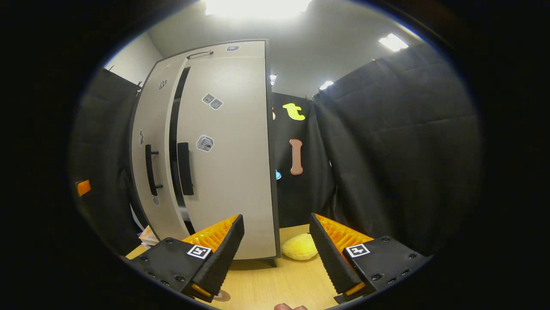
the spot at pixel <361, 125> or the spot at pixel <258, 215> nearer to camera
Answer:
The spot at pixel <258, 215>.
Distance from camera: which is greater, the spot at pixel <182, 84> or the spot at pixel <356, 88>?
Answer:
The spot at pixel <356, 88>.
the spot at pixel <183, 107> vs the spot at pixel <382, 197>, which is further away
Answer:
The spot at pixel <382, 197>.
i need the depth for the spot at pixel <258, 97>
Answer:
345 millimetres.
